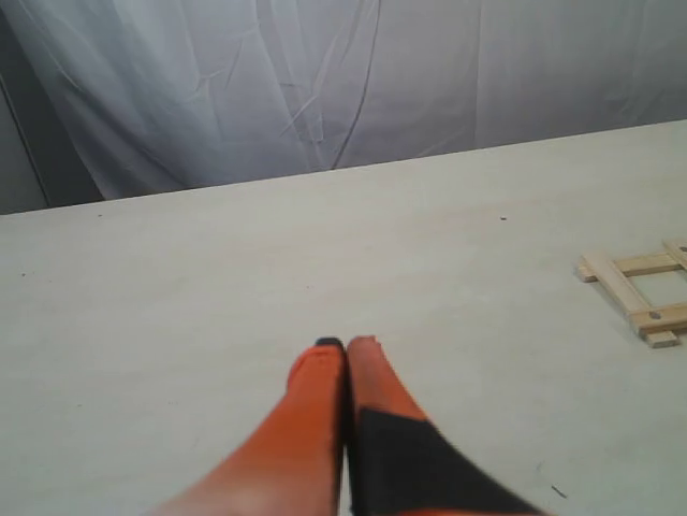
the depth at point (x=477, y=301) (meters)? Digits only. 0.434
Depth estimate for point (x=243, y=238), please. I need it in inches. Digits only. 22.0
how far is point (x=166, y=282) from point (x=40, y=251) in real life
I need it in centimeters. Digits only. 17.7
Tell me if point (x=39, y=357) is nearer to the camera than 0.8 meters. Yep.
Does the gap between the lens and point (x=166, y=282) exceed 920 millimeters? Nope.
